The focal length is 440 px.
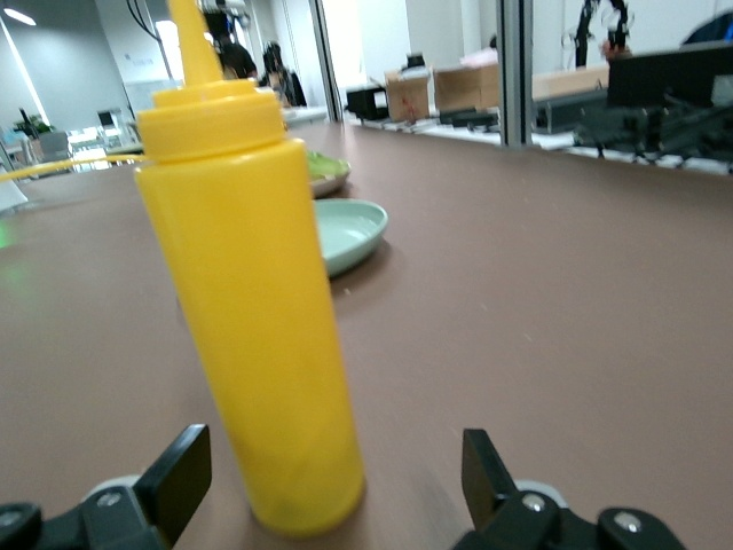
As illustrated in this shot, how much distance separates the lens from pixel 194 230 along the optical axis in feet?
0.350

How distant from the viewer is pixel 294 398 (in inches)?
5.18

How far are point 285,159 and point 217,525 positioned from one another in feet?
0.474

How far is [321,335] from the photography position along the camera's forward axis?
13.2 cm

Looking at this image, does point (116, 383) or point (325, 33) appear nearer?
point (116, 383)

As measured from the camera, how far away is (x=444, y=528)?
156 mm

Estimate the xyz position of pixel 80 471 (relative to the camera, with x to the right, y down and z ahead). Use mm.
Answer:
(-137, 93, 209)

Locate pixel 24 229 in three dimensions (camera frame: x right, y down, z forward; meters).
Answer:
(-0.595, -0.081, 0.757)

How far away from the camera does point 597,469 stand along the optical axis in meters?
0.168

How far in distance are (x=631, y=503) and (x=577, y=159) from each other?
1.869 ft

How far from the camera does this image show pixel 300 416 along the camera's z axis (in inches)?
5.32

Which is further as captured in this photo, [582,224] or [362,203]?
[362,203]

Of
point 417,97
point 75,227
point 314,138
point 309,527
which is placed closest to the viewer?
point 309,527

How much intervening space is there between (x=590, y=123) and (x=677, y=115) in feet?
0.449

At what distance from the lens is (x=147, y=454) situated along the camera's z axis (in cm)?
21.2

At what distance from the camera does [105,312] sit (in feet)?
1.245

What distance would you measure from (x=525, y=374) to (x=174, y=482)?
0.168 meters
